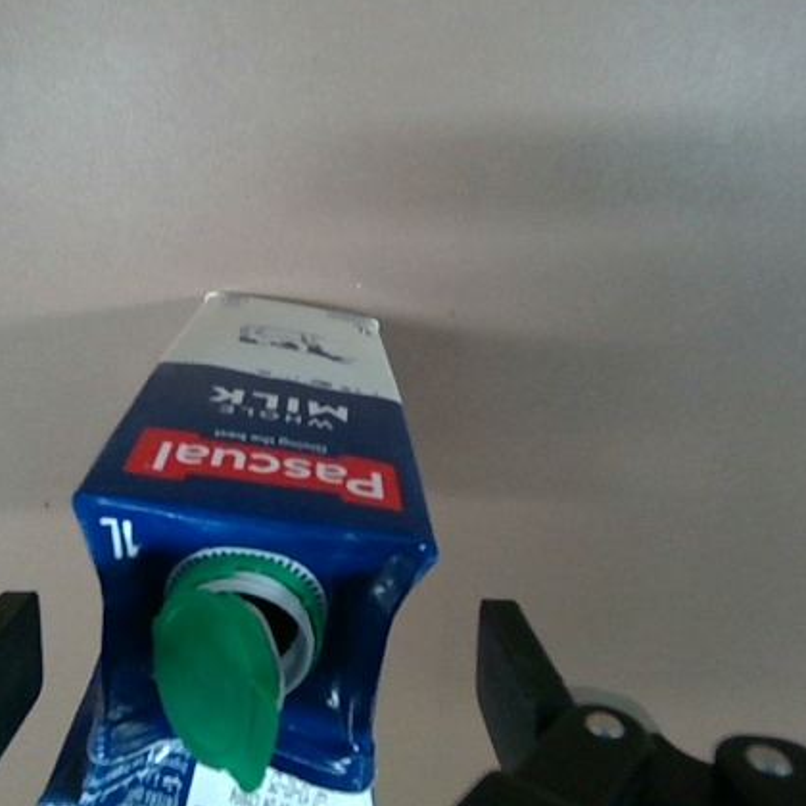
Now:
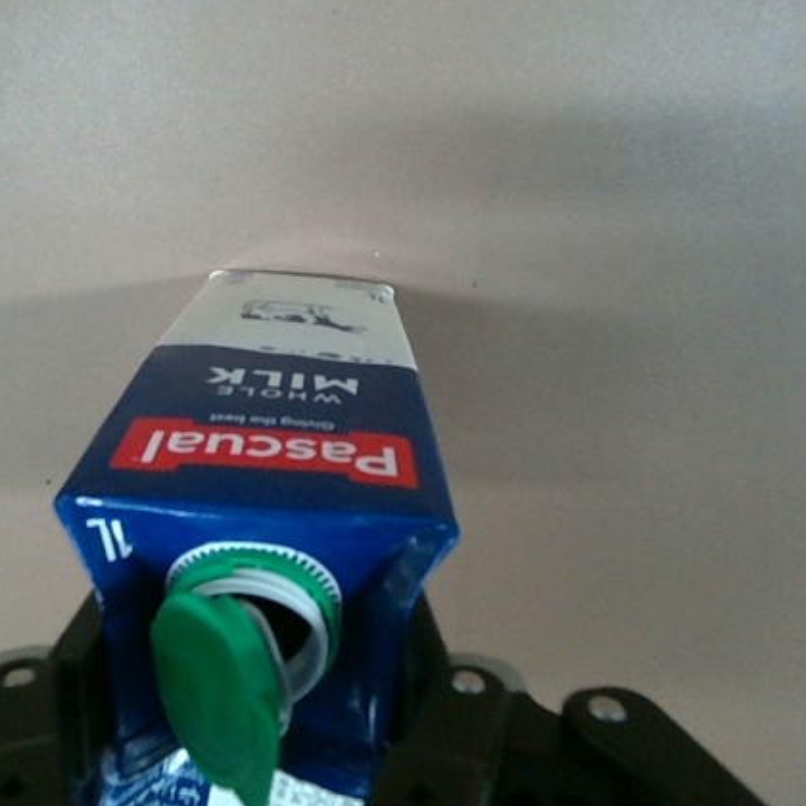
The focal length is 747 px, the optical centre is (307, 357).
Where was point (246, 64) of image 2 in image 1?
[233, 107]
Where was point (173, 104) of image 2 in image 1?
[164, 145]
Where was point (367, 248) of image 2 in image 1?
[350, 279]
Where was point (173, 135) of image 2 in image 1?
[165, 174]
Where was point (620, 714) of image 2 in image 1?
on the gripper
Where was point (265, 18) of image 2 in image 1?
[250, 64]
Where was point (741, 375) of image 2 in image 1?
[712, 396]
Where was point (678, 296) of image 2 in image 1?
[648, 321]
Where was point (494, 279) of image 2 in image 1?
[472, 307]
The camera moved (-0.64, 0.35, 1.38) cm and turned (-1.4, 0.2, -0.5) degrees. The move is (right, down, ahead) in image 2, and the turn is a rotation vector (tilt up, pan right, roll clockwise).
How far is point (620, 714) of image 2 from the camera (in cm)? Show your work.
Same point in image 1: it moves with the camera, so can't triangulate
Depth ~ 10.5 cm
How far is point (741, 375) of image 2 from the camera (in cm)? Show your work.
Same point in image 1: (712, 396)
Lens distortion: small
With the camera's turn undone = (712, 396) rotated by (1.4, -0.2, 0.5) degrees = (708, 381)
Shift in x = 708 - 741 = -33 px
Pixels from centre = 708 - 307 = 401 px
Depth = (focal length * move right - pixels from centre * move ahead) / shift = (747 * (-0.64) - 401 * 1.38) / (-33) = (-478.08 - 553.38) / (-33) = -1031.46 / (-33) = 31.3 cm
